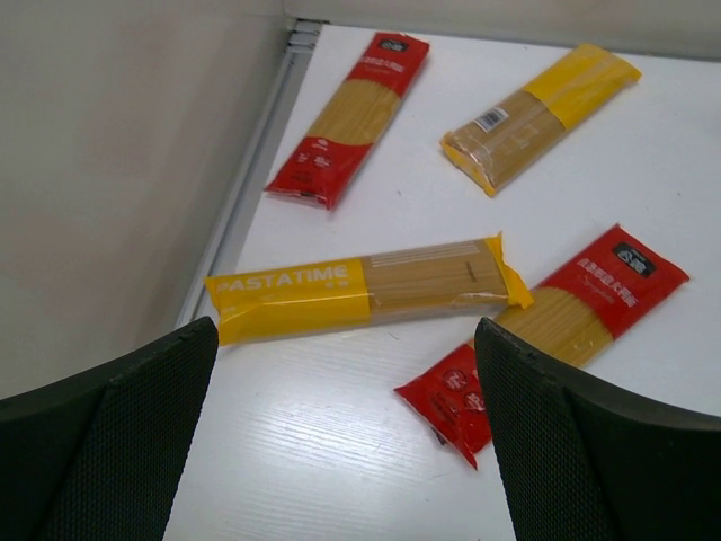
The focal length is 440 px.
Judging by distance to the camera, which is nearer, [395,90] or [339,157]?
[339,157]

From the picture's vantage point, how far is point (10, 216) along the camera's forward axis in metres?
0.32

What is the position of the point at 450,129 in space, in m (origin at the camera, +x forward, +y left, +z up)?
(0.561, -0.114, 0.185)

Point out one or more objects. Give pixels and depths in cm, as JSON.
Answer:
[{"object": "PASTATIME pack", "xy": [361, 289], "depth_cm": 42.4}, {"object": "metal floor strip", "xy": [254, 169], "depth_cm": 56.6}]

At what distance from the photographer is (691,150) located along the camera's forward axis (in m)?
0.53

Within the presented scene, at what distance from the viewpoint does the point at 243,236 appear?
512mm

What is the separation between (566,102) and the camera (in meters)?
0.54

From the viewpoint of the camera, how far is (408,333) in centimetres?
44.2

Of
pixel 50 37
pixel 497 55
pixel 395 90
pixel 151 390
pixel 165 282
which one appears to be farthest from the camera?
pixel 497 55

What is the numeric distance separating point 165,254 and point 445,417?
34.9 cm

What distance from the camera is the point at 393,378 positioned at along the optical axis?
1.387 ft

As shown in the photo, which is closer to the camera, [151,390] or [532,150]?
[151,390]

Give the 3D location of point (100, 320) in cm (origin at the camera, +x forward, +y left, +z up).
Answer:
(42.2, 25.0, -4.4)

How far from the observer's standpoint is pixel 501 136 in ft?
1.69

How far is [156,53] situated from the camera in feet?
1.40

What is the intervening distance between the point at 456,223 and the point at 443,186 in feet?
0.17

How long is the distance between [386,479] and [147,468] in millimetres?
315

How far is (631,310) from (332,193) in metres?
0.32
